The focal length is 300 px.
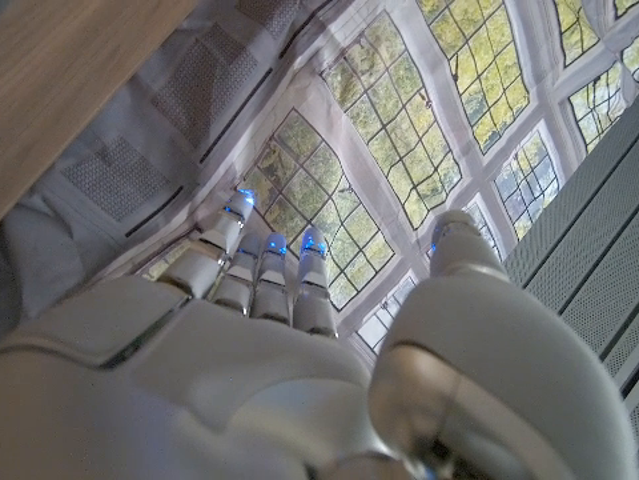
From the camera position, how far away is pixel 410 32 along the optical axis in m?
0.551

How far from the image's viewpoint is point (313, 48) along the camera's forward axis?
1.641 feet

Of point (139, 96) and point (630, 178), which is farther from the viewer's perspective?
point (630, 178)

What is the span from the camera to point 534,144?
0.744 metres

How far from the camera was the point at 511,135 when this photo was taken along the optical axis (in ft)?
2.328

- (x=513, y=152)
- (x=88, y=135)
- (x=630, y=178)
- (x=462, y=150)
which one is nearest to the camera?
(x=88, y=135)

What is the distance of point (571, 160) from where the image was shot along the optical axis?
80.3 centimetres

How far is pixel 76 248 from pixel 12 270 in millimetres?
93

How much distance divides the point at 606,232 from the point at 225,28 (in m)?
1.795

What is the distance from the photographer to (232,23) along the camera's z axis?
49.3cm

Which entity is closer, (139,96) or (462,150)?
(139,96)

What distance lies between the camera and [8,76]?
0.893 feet

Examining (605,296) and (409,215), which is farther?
(605,296)

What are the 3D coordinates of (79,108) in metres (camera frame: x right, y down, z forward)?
(-0.342, -0.172, 0.405)

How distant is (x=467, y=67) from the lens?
61.2cm

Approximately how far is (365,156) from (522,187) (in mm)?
456

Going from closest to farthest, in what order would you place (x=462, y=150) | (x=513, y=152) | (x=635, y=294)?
(x=462, y=150) → (x=513, y=152) → (x=635, y=294)

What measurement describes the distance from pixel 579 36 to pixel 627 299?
1017 millimetres

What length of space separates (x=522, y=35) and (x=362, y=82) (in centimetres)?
39.8

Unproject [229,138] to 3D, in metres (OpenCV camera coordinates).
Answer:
(-0.156, -0.161, 0.505)

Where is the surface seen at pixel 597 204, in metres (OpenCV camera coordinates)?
(1.385, -0.160, 1.575)

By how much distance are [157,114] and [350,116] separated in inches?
13.04

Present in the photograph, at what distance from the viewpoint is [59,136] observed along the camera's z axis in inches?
16.16
